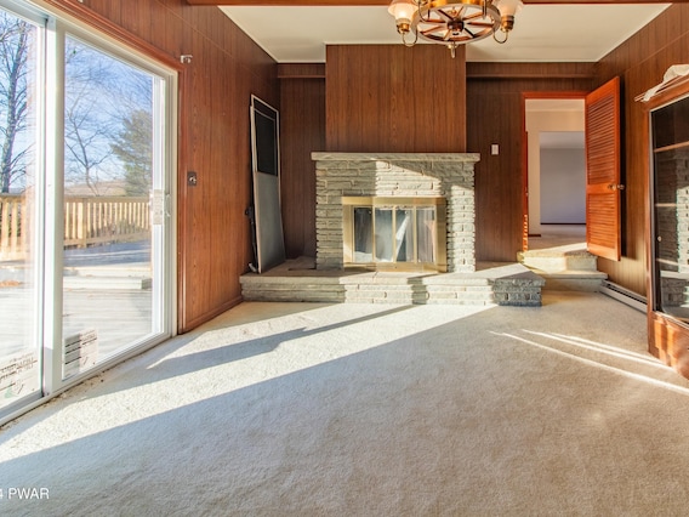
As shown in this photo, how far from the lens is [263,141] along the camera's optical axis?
4.98 metres

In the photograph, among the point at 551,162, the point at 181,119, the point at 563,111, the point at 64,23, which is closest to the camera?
the point at 64,23

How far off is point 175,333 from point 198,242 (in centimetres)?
74

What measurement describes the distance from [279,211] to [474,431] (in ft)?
13.4

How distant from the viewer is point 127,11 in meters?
2.65

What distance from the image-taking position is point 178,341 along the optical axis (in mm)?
3151

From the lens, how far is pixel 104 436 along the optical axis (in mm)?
1817

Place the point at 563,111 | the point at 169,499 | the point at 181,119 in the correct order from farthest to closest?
the point at 563,111 > the point at 181,119 > the point at 169,499

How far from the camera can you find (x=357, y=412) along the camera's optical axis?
6.57 feet

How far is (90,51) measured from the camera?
96.4 inches

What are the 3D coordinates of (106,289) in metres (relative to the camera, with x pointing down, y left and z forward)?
(0.19, 1.49, 2.74)

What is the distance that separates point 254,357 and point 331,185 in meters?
2.44

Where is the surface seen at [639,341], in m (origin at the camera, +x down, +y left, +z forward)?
(0.58, -2.07, 3.05)

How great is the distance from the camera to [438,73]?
4.70 metres

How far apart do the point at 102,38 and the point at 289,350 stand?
215cm

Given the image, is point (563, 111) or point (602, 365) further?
point (563, 111)

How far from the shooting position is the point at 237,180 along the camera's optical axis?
430cm

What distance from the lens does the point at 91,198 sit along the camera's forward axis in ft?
8.22

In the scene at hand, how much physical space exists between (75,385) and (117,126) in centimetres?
153

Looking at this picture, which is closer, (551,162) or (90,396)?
(90,396)

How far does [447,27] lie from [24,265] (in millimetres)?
2563

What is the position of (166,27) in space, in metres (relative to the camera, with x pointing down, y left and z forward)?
(-1.62, 1.24, 3.07)
